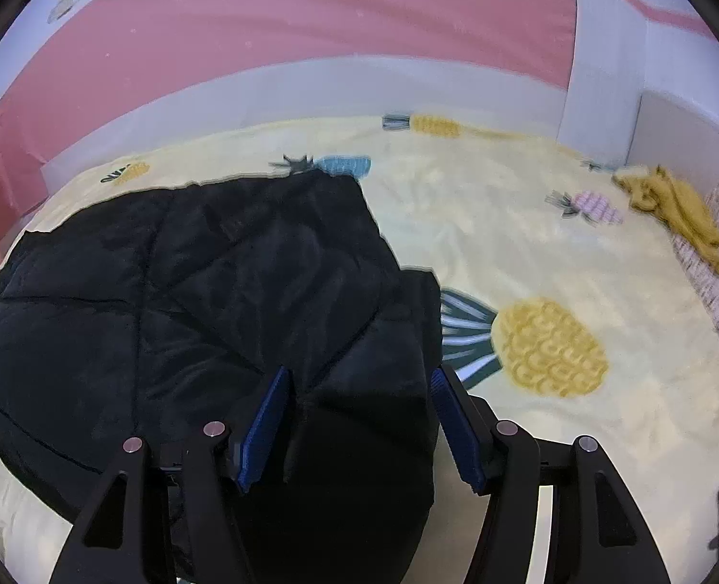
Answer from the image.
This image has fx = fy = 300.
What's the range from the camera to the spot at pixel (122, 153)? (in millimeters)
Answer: 557mm
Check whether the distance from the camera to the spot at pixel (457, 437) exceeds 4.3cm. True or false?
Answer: true
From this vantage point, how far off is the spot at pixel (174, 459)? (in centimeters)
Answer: 5.8cm
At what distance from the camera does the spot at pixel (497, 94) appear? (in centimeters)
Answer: 50.5cm
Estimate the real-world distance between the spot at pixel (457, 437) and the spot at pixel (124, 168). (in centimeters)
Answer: 85.0cm
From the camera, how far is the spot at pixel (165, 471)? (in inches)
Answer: 2.1in
